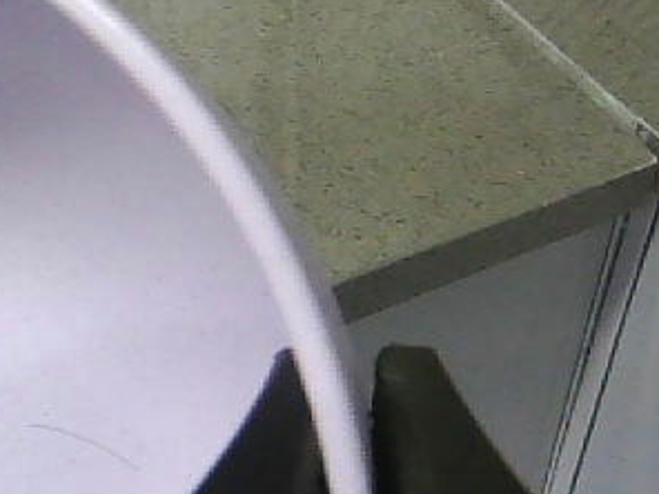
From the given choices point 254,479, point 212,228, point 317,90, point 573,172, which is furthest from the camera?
point 317,90

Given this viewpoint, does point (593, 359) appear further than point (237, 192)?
Yes

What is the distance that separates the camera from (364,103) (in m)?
0.672

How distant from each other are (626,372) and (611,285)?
2.34 inches

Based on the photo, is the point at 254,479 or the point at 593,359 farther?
the point at 593,359

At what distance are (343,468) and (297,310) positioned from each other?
15 mm

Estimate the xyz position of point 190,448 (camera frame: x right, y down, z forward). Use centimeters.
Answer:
(-1.9, 2.7, 15.4)

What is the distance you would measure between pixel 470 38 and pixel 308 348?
2.067ft

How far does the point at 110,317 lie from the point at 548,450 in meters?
0.643

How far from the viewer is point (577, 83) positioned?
68.5 centimetres

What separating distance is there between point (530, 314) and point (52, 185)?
0.528 meters

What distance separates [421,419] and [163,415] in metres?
0.064

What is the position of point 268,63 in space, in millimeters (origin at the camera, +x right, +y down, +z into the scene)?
(-40, -120, 713)

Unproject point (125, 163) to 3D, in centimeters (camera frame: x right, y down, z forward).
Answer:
(-2.6, -1.1, 14.3)

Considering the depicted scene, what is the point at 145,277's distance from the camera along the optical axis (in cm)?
15.1

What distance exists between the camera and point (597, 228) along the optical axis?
662 mm

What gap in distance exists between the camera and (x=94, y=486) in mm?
162

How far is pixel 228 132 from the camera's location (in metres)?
0.109

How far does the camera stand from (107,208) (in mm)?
149

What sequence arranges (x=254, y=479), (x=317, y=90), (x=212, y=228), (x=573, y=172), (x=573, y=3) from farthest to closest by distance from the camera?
(x=573, y=3), (x=317, y=90), (x=573, y=172), (x=212, y=228), (x=254, y=479)

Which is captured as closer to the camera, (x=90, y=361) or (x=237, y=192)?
(x=237, y=192)

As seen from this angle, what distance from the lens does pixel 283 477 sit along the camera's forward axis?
0.090m

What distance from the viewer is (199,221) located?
14.1 cm
